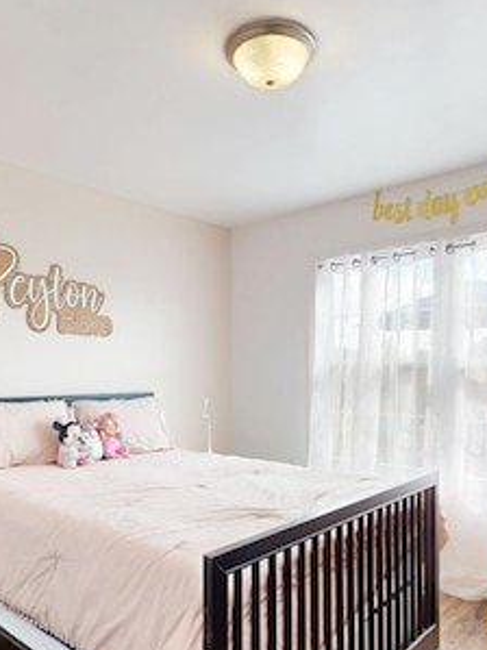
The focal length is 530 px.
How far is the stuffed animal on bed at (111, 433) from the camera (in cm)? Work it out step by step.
Edges: (105, 412), (116, 458)
True size ≈ 26.7 cm
Apparent size = √((116 - 105)² + (458 - 412)²) = 47 px
Depth = focal length · true size / apparent size = 530 · 26.7 / 47 = 301.1 cm
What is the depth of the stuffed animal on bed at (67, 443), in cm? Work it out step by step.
Edges: (66, 419), (70, 467)
True size ≈ 24.5 cm
Apparent size = √((70 - 66)² + (467 - 419)²) = 48 px
Depth = focal length · true size / apparent size = 530 · 24.5 / 48 = 270.5 cm
